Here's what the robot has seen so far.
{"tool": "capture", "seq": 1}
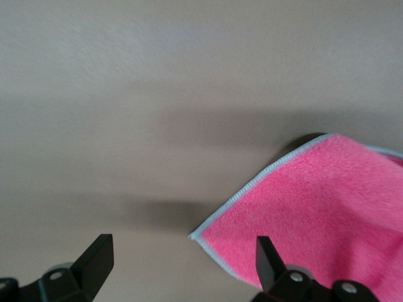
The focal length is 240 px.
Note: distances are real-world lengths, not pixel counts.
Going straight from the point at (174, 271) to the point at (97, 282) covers 119 mm.
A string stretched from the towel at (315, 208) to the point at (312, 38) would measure 137 mm.
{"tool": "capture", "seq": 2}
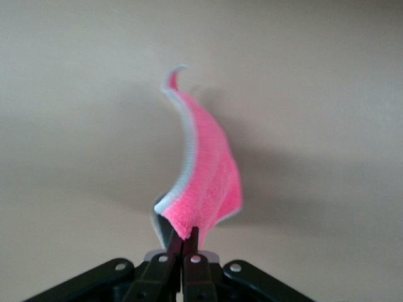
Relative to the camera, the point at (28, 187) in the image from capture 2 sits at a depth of 412 mm.
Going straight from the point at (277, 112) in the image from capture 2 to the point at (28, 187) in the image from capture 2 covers 430 mm.
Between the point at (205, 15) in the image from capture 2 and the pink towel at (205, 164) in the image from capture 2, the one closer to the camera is the pink towel at (205, 164) in the image from capture 2.
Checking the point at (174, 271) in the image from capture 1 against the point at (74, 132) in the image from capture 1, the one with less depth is the point at (74, 132) in the image from capture 1.
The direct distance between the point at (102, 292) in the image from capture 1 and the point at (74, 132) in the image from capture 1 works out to 162 mm.
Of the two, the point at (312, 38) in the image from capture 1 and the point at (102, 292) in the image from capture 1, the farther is the point at (102, 292) in the image from capture 1.
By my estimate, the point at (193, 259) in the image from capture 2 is 117 mm from the camera.
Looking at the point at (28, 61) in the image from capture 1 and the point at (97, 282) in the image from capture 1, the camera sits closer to the point at (97, 282) in the image from capture 1.
